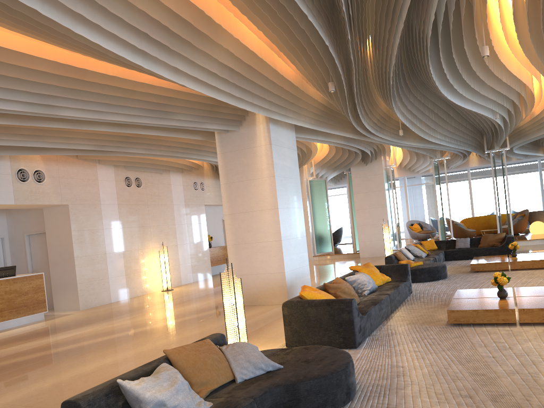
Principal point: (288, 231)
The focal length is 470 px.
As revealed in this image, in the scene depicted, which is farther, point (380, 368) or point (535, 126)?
point (535, 126)

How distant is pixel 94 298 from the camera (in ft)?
39.1

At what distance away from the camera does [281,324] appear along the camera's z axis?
7287 mm

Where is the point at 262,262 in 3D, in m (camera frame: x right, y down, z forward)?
(-0.52, 0.62, 9.32)

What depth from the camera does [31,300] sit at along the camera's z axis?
1033 centimetres

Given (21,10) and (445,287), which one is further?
(445,287)

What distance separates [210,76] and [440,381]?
16.0 ft

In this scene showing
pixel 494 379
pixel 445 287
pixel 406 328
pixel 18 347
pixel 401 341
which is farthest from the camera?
pixel 445 287

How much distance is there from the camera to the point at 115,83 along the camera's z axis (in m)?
6.97

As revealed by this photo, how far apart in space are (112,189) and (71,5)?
30.1ft

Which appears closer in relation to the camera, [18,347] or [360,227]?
[18,347]

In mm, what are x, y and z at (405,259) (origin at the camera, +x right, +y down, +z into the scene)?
(2757, 665, 11073)

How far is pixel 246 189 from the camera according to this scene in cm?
938

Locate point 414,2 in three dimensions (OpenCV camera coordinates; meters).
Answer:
(1.48, -2.69, 5.55)

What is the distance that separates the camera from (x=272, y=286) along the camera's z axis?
9259 mm

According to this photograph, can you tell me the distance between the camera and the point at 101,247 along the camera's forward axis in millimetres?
12269

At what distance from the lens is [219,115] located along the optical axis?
882 cm

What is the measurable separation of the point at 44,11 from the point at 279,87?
4.55 meters

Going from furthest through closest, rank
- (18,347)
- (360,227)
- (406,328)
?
1. (360,227)
2. (18,347)
3. (406,328)

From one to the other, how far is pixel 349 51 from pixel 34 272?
10.4 m

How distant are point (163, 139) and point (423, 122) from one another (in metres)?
6.47

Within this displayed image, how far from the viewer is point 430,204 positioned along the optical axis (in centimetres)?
2460

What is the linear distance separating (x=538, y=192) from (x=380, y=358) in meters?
21.0
